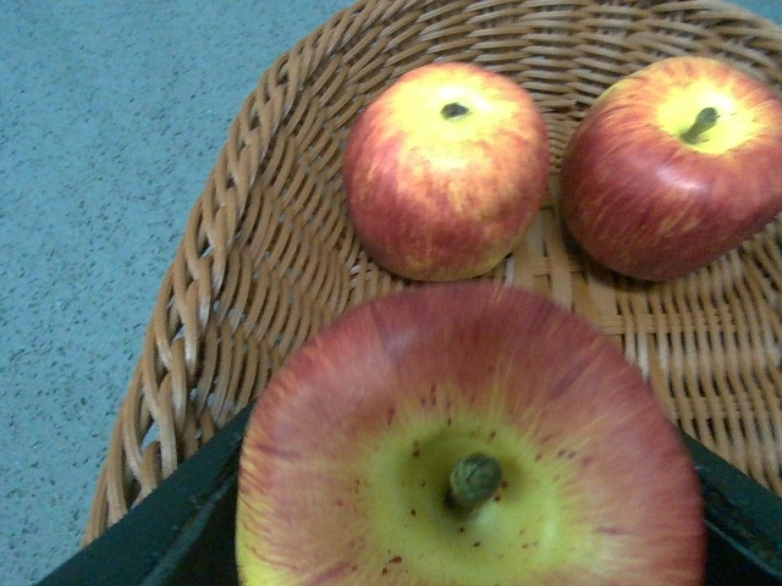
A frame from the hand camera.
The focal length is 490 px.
Is the pointing axis of your fingers within 3 centimetres of the brown wicker basket seen at (270, 263)? Return a boolean.
False
How much more forward travel do the fingers need to be level with the brown wicker basket seen at (270, 263)? Spell it out.
Six centimetres.
